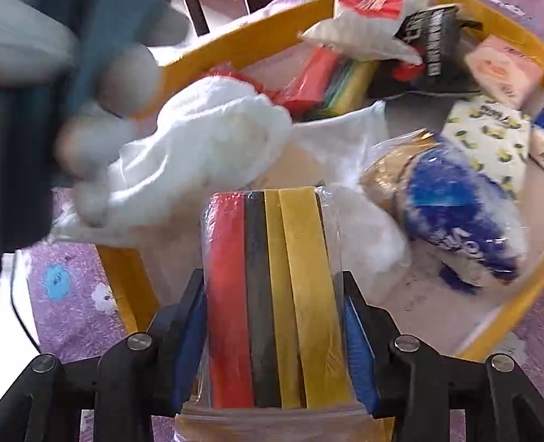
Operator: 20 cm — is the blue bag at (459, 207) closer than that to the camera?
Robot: Yep.
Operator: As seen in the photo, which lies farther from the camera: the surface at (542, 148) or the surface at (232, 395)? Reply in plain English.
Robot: Of the surface at (542, 148) and the surface at (232, 395), the one with the larger depth is the surface at (542, 148).
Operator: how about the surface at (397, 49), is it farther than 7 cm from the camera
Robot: Yep.
